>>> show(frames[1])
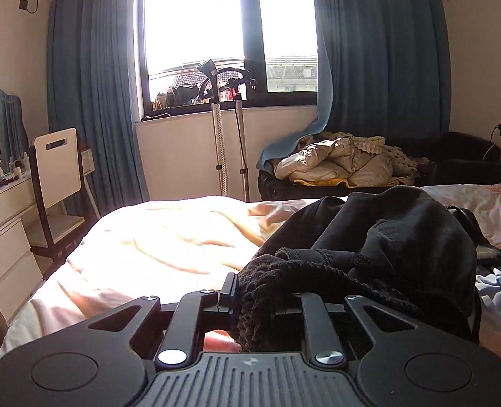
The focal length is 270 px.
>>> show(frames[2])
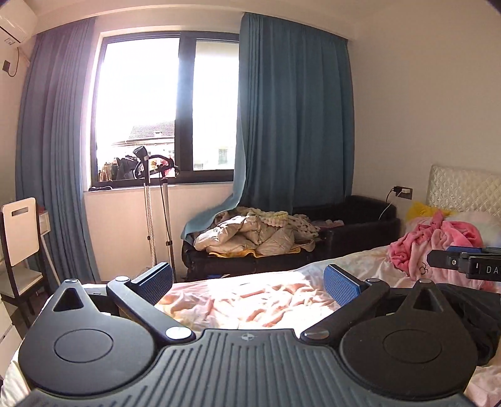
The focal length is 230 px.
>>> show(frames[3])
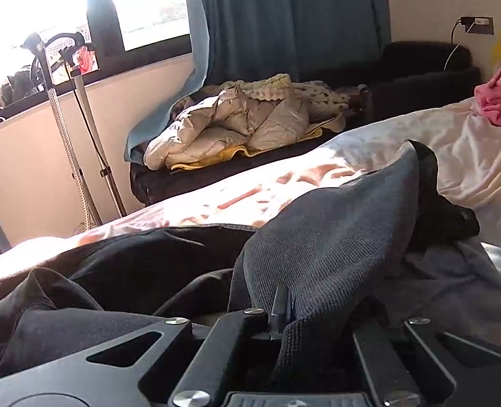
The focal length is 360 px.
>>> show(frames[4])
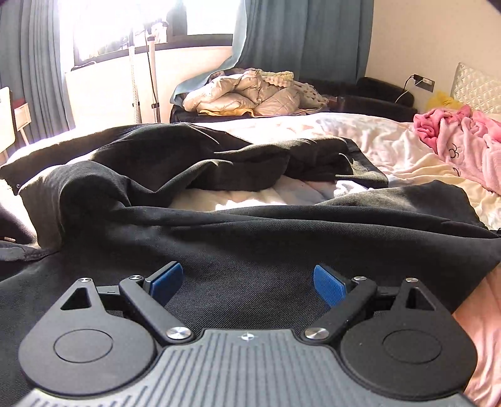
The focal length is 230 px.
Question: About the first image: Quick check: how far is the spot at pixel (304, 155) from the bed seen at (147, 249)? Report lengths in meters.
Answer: Around 1.00 m.

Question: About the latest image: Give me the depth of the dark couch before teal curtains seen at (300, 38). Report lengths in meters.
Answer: Around 1.34 m.

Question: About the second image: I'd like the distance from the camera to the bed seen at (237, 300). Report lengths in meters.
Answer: Around 0.67 m.

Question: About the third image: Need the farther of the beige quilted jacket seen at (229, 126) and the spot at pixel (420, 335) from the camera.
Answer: The beige quilted jacket seen at (229, 126).

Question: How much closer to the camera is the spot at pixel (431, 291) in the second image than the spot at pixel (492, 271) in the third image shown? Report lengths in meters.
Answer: 0.24 m.

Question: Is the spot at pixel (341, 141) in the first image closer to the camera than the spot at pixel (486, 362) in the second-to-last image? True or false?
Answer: False.

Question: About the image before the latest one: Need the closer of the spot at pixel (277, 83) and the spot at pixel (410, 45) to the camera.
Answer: The spot at pixel (277, 83).

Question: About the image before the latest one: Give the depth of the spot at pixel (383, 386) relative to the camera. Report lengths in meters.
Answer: Around 0.06 m.

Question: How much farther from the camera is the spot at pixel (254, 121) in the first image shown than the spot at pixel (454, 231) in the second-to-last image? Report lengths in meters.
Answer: 1.36 m.

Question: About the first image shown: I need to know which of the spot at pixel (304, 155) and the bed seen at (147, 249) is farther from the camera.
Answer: The spot at pixel (304, 155).

